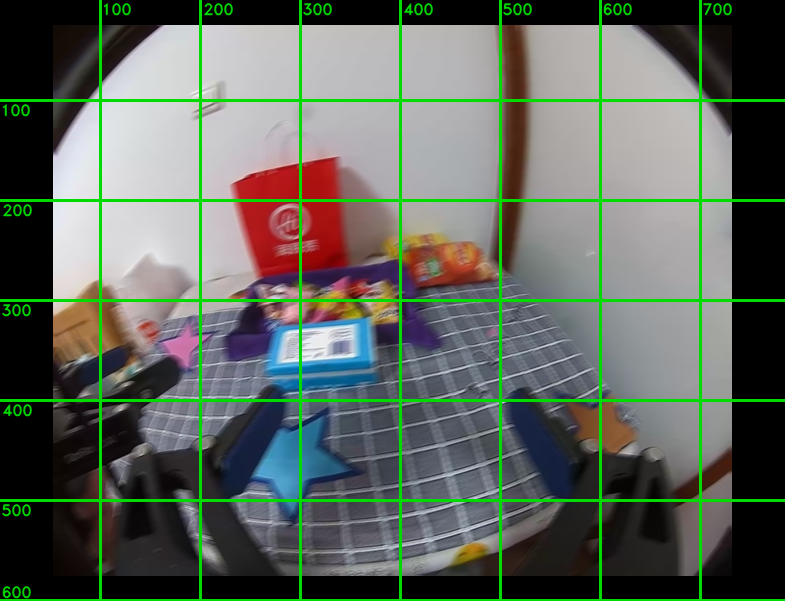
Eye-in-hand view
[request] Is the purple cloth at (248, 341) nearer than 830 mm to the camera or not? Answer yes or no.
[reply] yes
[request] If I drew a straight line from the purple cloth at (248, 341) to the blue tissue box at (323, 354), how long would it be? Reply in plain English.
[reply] roughly 168 mm
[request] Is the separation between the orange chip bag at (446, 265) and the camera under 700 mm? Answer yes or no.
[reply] yes
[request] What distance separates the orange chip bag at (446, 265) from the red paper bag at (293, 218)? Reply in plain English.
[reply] About 349 mm, straight-line.
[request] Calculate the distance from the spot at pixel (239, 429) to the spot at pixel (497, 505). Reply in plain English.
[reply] About 290 mm, straight-line.
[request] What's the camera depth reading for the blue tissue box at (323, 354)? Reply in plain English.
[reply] The blue tissue box at (323, 354) sits about 348 mm away.
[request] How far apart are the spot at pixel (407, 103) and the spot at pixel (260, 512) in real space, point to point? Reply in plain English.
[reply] About 831 mm apart.
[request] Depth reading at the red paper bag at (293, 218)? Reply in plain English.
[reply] Around 505 mm.
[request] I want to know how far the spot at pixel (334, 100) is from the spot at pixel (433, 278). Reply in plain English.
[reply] Somewhere around 498 mm.
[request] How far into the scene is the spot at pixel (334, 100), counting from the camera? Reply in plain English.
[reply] Roughly 454 mm.
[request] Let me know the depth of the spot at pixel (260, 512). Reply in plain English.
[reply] Depth: 211 mm.
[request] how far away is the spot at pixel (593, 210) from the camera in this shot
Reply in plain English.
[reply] 410 mm, roughly.
